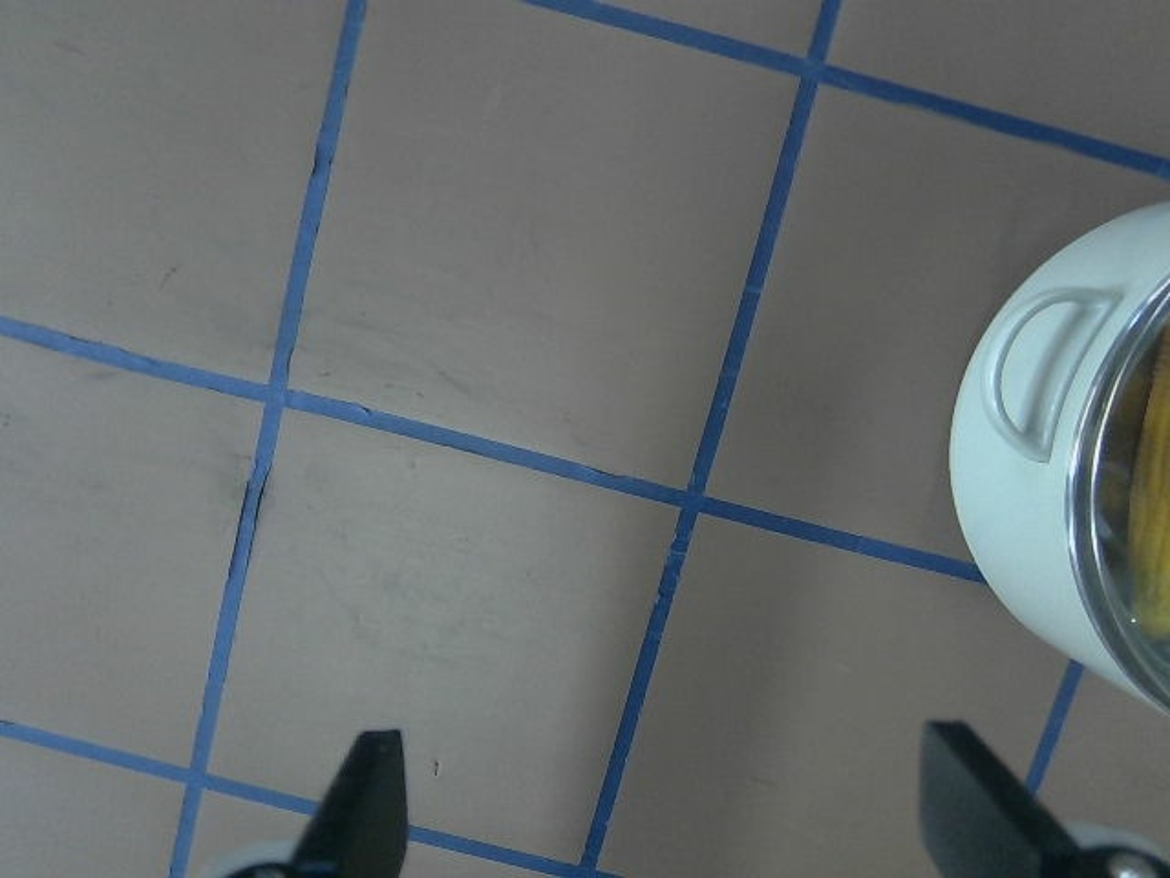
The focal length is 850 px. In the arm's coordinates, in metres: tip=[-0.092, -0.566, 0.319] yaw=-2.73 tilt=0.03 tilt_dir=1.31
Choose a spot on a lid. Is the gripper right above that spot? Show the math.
Lid: pixel (1119, 480)
Spot straight below the gripper: (622, 472)
Gap right in the picture ≈ 0.244 m
Gap up in the picture ≈ 0.002 m
Picture right, in the arm's axes = (cos(yaw), sin(yaw)) = (cos(-2.73), sin(-2.73)) = (-0.916, -0.400)
Picture up, in the arm's axes = (-sin(yaw), cos(yaw)) = (0.400, -0.916)
Move = gap right · picture right + gap up · picture up = 0.244 · (-0.916, -0.400) + 0.002 · (0.400, -0.916) = (-0.223, -0.099) m
Target = tip + move = (-0.092, -0.566) + (-0.223, -0.099) = (-0.315, -0.665) m
Distance to move = √((-0.223)² + (-0.099)²) = 0.244 m
Lined up (within 0.02 m)? 0.244 ≥ 0.02, so no
